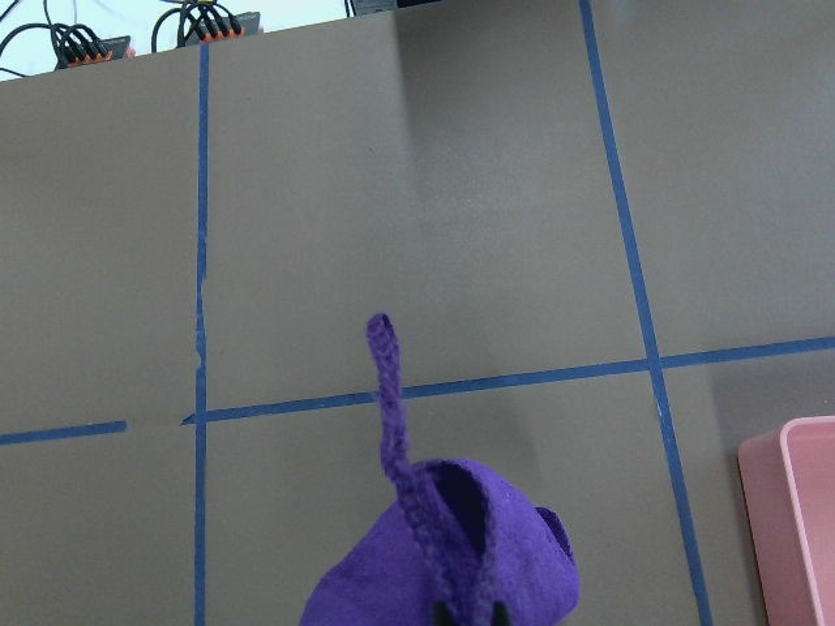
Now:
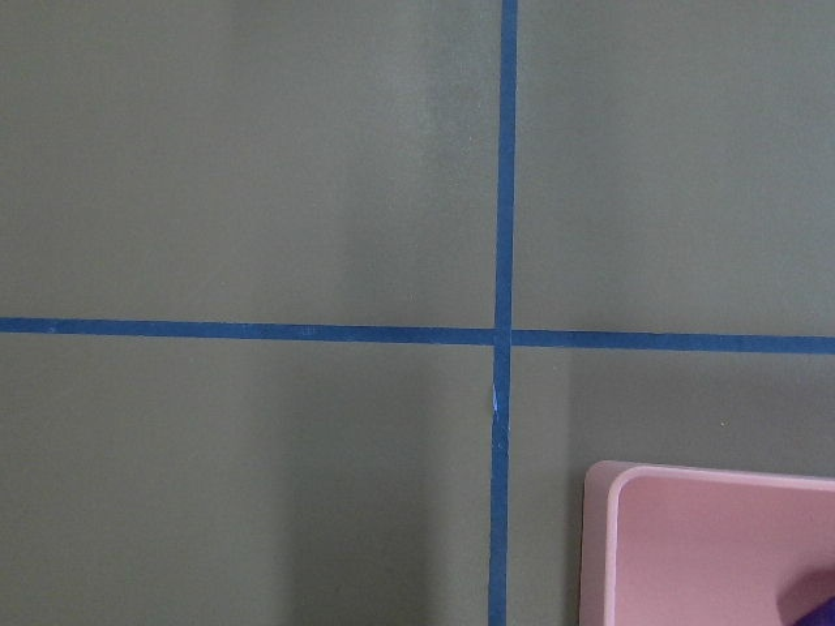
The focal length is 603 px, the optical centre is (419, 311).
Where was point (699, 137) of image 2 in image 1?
[761, 208]
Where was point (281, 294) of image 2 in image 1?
[487, 356]
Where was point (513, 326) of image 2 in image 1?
[660, 355]
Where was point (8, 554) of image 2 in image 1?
[314, 580]
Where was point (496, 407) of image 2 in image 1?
[661, 414]
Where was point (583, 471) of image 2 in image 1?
[735, 450]
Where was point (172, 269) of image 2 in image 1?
[404, 350]
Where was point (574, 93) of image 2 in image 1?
[667, 190]
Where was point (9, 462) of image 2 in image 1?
[304, 509]
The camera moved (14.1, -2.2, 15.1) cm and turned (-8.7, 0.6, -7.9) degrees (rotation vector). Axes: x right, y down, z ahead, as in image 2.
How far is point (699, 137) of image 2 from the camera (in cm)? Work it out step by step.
Same point in image 1: (761, 208)
Lens distortion: small
Corrected for the turn = (761, 208) rotated by (8.7, -0.6, 7.9) degrees = (781, 162)
Shift in x = 781 - 699 = 82 px
Pixels from centre = 781 - 419 = 362 px
Depth = (focal length · move right - pixels from centre · move ahead) / shift = (603 · 14.1 - 362 · 15.1) / 82 = (8502.3 - 5466.2) / 82 = 3036.1 / 82 = 37.0 cm
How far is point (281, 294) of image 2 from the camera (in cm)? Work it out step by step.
Same point in image 1: (487, 356)
Lens distortion: small
Corrected for the turn = (487, 356) rotated by (8.7, -0.6, 7.9) degrees = (480, 273)
Shift in x = 480 - 281 = 199 px
Pixels from centre = 480 - 419 = 61 px
Depth = (focal length · move right - pixels from centre · move ahead) / shift = (603 · 14.1 - 61 · 15.1) / 199 = (8502.3 - 921.1) / 199 = 7581.2 / 199 = 38.1 cm
